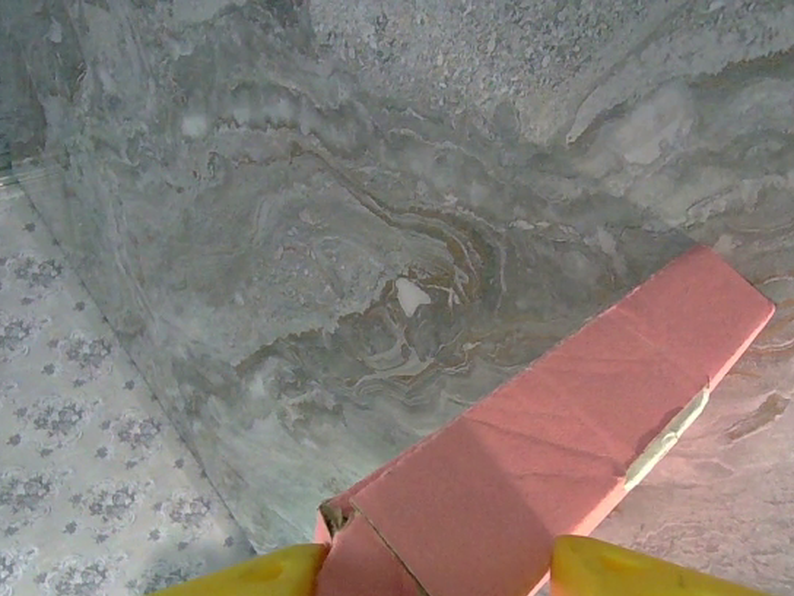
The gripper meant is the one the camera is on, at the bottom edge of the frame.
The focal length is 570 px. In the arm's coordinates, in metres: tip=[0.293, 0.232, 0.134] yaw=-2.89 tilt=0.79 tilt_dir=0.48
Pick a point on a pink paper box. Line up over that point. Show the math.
Pink paper box: pixel (440, 539)
Spot straight below the gripper: (443, 567)
Error right in the picture ~ 0.000 m
Error up in the picture ~ 0.007 m
Picture right, in the arm's axes = (cos(yaw), sin(yaw)) = (cos(-2.89), sin(-2.89)) = (-0.969, -0.249)
Picture up, in the arm's axes = (-sin(yaw), cos(yaw)) = (0.249, -0.969)
Move = error right * picture right + error up * picture up = 0.000 * (-0.969, -0.249) + 0.007 * (0.249, -0.969) = (0.002, -0.007) m
New position = tip + move = (0.293, 0.232) + (0.002, -0.007) = (0.295, 0.225) m
Length of the move = sqrt(0.002**2 + (-0.007)**2) = 0.007 m
Lined up before moving (within 0.02 m)? 0.007 < 0.02, so yes
